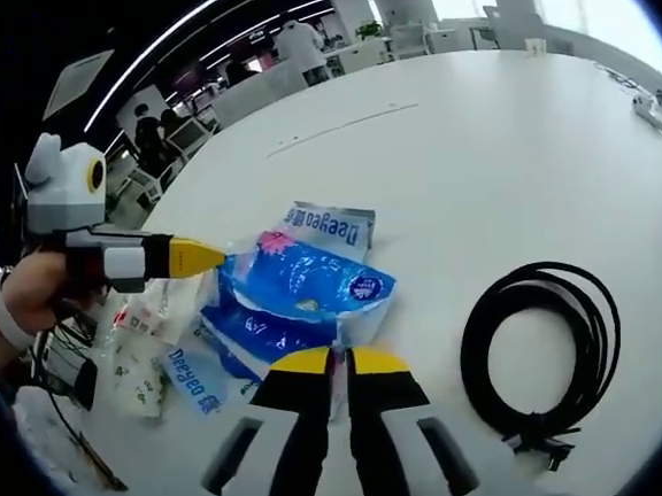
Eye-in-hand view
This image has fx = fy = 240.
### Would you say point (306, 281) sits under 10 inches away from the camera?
yes

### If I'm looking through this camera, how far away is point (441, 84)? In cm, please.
approximately 39.8 centimetres

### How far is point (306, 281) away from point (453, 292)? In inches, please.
approximately 4.0 inches

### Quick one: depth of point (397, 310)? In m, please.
approximately 0.154 metres

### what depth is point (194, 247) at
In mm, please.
approximately 154 millimetres

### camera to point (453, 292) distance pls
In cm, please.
approximately 14.5 centimetres

